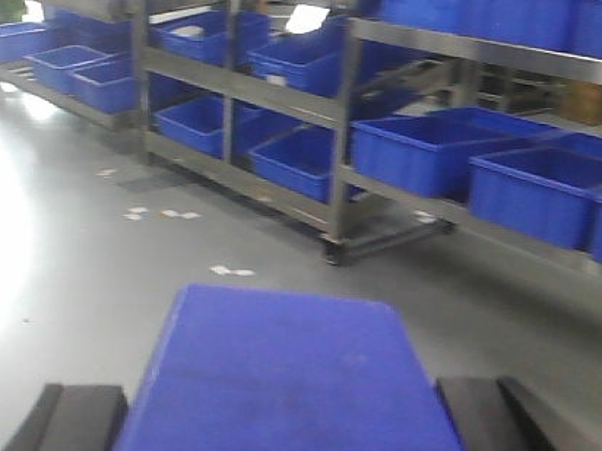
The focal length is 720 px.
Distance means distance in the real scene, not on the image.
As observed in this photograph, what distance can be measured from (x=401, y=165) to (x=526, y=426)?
2139 millimetres

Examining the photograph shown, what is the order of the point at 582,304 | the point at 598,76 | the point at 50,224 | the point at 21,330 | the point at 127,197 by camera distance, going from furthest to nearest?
the point at 127,197 > the point at 50,224 > the point at 582,304 > the point at 21,330 > the point at 598,76

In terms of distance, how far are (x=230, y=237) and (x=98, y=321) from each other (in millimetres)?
758

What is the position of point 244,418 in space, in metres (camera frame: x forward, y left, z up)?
(0.092, 0.007, -0.025)

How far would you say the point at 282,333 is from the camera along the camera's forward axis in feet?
0.377

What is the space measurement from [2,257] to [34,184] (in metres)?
0.741

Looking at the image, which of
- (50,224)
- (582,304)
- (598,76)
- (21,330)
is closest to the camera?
(598,76)

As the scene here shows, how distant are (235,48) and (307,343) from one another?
2.834 meters

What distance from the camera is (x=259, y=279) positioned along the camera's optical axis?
96.09 inches

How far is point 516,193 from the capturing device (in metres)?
1.939

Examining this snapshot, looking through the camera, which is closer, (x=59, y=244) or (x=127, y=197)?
(x=59, y=244)

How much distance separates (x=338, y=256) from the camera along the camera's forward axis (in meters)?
2.559

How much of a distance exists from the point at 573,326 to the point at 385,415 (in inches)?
93.74

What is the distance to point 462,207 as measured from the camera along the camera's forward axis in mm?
2086

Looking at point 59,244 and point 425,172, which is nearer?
point 425,172

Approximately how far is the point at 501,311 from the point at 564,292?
31.0 cm

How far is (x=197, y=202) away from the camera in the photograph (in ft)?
10.069

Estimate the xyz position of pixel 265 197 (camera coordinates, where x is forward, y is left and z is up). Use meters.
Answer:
(2.845, 0.143, 0.110)

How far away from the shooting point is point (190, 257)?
8.377 ft

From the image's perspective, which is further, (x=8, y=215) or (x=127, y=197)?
(x=127, y=197)

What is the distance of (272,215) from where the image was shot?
9.818 feet

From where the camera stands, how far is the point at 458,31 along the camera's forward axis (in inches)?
83.02

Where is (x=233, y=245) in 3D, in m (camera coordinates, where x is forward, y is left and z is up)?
(2.673, 0.254, -0.076)
